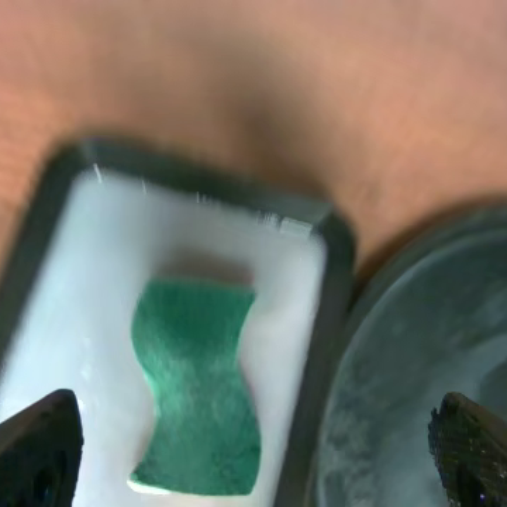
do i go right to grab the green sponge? No.
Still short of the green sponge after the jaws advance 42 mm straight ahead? Yes.
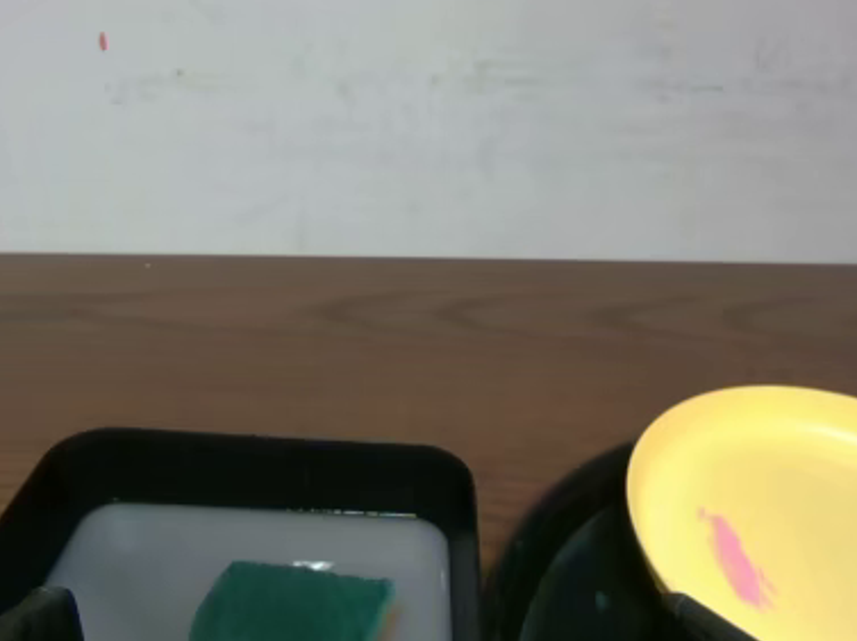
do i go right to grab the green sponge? No.
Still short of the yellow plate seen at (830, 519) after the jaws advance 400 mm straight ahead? No.
